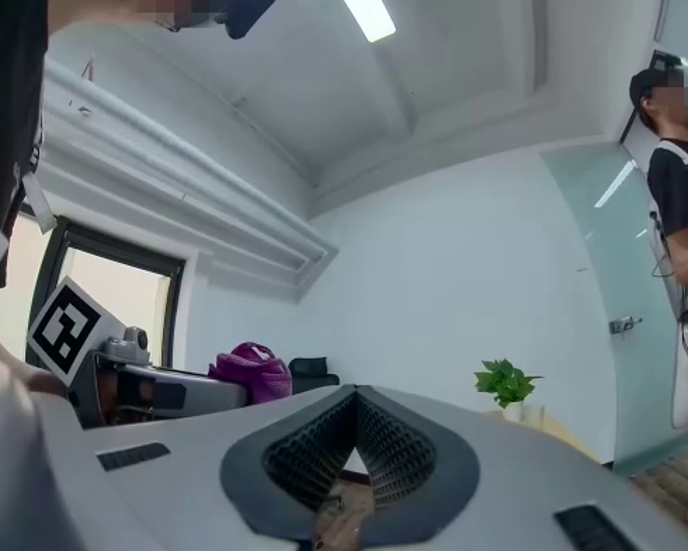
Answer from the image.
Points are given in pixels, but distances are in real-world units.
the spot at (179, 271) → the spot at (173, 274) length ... 5 cm
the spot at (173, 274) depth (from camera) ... 138 cm
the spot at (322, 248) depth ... 198 cm
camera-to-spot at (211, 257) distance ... 141 cm
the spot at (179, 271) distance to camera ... 140 cm
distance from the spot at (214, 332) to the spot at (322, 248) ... 115 cm
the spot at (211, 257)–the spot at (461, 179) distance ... 201 cm
